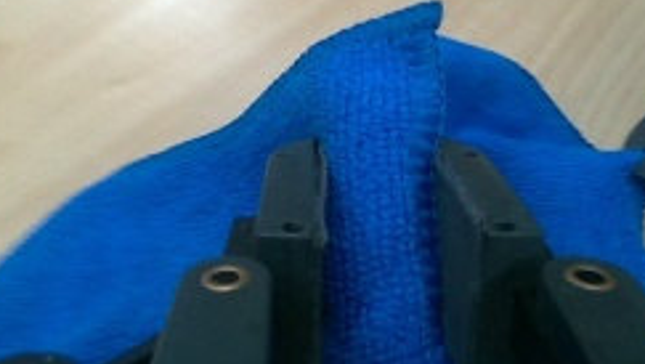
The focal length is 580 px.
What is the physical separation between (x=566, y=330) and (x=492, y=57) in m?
0.115

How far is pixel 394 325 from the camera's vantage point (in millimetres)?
91

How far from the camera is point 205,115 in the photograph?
197 millimetres

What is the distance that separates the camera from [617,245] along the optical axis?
10.9cm

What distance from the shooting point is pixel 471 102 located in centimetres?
15.3

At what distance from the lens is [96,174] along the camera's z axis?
184 millimetres

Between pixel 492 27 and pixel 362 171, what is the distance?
0.141 m

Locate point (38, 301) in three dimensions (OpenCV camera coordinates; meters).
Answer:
(-0.073, 0.031, 0.149)

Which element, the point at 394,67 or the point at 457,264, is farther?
the point at 394,67

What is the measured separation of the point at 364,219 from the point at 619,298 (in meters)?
0.042

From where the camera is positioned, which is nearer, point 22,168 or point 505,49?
point 22,168

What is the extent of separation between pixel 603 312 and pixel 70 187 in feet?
0.530

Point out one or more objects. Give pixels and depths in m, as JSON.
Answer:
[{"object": "cloth", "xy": [375, 102], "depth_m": 0.110}]

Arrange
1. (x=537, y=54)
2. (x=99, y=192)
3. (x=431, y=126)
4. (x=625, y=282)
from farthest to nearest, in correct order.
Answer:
(x=537, y=54) → (x=99, y=192) → (x=431, y=126) → (x=625, y=282)

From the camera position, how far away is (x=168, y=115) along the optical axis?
0.646ft

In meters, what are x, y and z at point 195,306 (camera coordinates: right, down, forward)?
(-0.014, 0.014, 0.065)

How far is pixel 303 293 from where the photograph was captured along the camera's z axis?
0.255 feet

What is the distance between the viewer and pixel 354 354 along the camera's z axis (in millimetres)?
90
